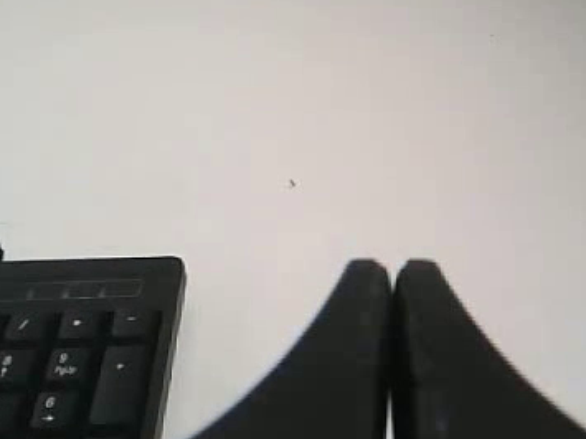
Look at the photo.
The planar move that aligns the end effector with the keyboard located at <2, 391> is 0.133 m left and 0.112 m down.
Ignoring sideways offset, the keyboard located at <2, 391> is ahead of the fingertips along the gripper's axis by 0.138 m.
